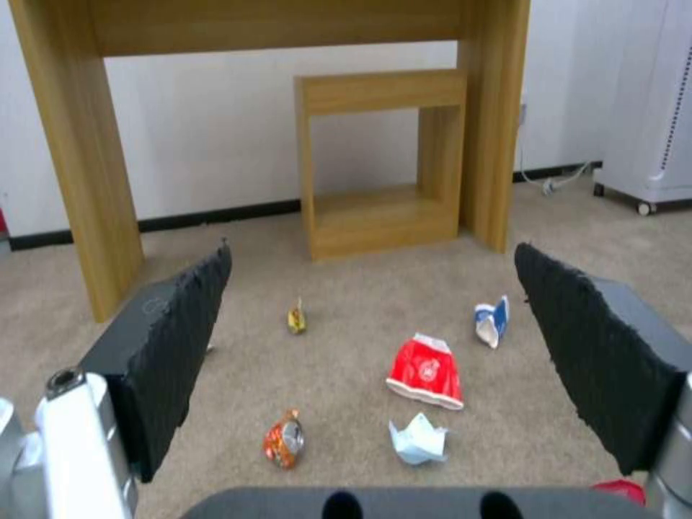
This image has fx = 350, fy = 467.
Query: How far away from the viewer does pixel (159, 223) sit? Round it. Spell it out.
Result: five feet
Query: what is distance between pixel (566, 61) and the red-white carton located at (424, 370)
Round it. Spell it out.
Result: six feet
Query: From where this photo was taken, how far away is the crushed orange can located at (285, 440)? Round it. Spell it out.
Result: two feet
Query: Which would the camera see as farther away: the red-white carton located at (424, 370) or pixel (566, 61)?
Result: pixel (566, 61)
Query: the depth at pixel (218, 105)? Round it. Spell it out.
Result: five feet
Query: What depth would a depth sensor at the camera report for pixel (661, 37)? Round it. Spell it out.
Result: four feet
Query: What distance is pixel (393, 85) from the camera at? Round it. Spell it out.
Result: four feet
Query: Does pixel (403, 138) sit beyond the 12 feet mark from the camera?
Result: no
